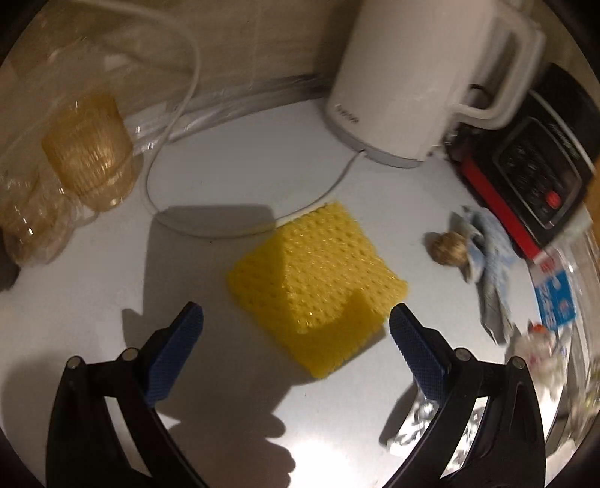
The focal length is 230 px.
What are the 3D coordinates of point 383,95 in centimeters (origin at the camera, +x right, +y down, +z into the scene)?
(8.4, -14.4, 17.8)

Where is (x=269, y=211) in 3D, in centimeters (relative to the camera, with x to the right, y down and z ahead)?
(-2.1, -2.6, 17.8)

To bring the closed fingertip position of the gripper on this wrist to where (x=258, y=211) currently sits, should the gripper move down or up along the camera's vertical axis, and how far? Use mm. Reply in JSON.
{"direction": "up", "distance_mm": 60}

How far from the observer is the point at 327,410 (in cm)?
11.3

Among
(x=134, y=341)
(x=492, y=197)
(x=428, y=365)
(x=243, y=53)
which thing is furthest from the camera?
(x=492, y=197)

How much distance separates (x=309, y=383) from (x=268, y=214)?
124 mm

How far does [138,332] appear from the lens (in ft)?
0.381

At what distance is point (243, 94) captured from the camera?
235mm

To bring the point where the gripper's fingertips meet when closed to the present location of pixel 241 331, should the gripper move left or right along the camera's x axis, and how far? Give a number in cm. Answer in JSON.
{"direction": "left", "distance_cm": 3.3}

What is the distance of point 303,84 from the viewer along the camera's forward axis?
0.278 metres

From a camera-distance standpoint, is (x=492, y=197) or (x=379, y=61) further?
(x=492, y=197)

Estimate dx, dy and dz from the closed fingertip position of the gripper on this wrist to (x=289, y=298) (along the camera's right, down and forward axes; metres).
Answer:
(-0.004, -0.003, 0.003)

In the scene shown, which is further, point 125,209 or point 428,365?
point 125,209

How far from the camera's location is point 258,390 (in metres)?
0.114

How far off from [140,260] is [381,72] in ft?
0.854

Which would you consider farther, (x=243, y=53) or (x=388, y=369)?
(x=243, y=53)

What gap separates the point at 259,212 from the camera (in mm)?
176

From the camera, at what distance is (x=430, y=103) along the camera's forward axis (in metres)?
0.163

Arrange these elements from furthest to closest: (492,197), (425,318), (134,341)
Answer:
(492,197) → (425,318) → (134,341)

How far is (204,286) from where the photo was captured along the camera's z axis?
0.141 metres

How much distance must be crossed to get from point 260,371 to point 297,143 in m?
0.212

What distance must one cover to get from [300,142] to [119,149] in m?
0.179

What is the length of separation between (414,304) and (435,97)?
0.190 metres

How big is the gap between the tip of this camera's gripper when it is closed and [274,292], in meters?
0.014

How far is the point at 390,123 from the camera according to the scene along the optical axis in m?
0.196

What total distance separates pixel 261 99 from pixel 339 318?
0.269 m

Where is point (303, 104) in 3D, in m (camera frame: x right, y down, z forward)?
(0.010, -0.197, 0.282)
